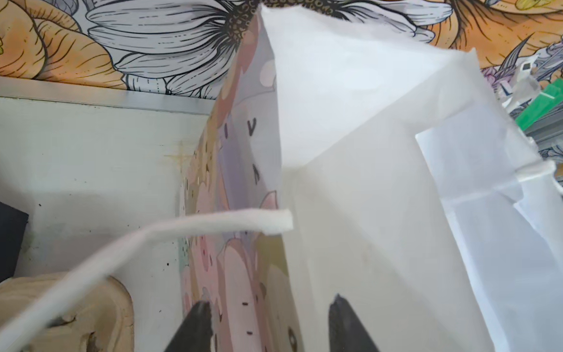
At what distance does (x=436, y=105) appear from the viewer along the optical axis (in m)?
0.17

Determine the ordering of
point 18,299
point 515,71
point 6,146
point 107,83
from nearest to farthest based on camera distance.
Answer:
point 18,299
point 6,146
point 107,83
point 515,71

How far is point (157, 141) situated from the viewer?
1.151ft

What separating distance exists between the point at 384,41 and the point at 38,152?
32.5cm

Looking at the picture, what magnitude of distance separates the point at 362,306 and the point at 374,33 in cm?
20.2

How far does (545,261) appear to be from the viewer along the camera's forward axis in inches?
5.80

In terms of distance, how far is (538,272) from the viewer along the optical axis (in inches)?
5.89

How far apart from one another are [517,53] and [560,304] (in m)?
0.35

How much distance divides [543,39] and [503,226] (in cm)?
33.6

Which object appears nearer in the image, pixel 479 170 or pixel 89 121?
pixel 479 170

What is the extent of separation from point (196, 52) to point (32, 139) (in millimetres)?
177

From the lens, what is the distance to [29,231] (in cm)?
28.5

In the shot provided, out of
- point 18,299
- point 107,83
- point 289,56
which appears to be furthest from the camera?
point 107,83

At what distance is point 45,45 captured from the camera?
293mm

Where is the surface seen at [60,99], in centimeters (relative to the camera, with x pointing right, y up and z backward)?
(-23.6, 7.7, -33.3)

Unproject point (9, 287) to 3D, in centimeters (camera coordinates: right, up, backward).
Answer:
(-17.6, -6.6, -21.4)

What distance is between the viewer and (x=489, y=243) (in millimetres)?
163

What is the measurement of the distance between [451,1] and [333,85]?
0.703ft

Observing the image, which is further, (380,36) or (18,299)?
(18,299)

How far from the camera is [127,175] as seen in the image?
33.0 centimetres

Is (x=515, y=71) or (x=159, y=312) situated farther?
(x=515, y=71)

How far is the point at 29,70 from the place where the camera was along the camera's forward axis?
0.32 metres

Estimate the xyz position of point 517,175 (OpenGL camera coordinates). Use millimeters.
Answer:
(106, 1, -151)
